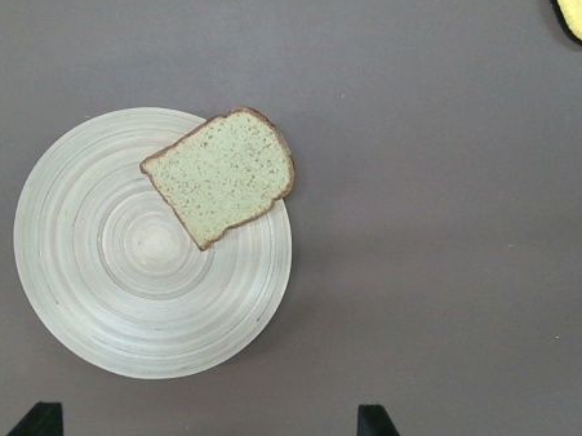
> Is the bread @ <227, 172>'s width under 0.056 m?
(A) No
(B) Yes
(A)
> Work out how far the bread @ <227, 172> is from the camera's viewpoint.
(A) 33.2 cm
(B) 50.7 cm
(B)
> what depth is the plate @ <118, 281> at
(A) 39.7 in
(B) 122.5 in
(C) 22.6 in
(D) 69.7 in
(C)
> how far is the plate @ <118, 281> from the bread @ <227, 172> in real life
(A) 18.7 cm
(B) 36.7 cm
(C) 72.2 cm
(A)
